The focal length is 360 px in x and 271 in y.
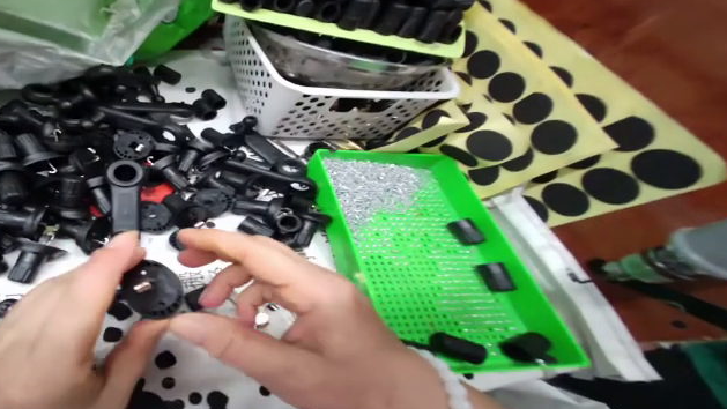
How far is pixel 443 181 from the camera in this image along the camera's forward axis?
444 mm

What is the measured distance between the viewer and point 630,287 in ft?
1.267

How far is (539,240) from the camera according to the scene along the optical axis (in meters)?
0.421

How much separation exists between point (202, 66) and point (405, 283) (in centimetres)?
39.0

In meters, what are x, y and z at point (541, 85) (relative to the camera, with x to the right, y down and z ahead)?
(0.133, -0.132, 0.393)

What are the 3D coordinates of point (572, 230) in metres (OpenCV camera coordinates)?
(0.158, 0.029, 0.415)

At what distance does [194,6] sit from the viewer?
0.348 metres

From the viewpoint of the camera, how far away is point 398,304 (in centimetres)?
33.0

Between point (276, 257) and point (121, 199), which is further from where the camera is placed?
point (121, 199)

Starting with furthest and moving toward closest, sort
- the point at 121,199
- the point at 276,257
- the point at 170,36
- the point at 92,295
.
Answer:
1. the point at 170,36
2. the point at 121,199
3. the point at 276,257
4. the point at 92,295

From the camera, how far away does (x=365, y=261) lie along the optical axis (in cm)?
34.0

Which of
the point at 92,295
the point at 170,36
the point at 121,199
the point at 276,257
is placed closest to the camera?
the point at 92,295

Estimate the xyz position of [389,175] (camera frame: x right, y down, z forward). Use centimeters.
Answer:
(2.2, -3.8, 41.5)

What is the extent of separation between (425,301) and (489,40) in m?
0.328

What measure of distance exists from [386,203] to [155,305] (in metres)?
0.268

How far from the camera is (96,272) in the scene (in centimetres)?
11.2

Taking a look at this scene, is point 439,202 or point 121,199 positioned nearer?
point 121,199

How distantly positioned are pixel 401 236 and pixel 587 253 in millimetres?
137

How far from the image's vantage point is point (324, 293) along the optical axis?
15.6cm

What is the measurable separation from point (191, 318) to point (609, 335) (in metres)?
0.352

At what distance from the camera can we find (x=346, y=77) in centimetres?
35.5

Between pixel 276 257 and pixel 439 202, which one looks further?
pixel 439 202

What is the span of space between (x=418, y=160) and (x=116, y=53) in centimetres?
33.8
